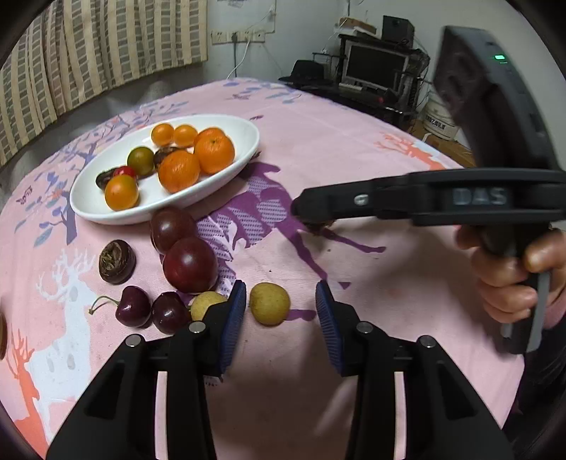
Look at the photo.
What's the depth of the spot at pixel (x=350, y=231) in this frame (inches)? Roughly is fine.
7 in, roughly.

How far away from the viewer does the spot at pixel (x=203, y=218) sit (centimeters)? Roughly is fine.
Approximately 19 cm.

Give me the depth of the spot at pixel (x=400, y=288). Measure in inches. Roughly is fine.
It's 6 in away.

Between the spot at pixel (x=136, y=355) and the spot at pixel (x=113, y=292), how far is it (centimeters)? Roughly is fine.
It comes to 12 cm.

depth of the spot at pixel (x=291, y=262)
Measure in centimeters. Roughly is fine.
17 cm, roughly.

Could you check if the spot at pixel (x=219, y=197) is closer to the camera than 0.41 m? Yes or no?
Yes.

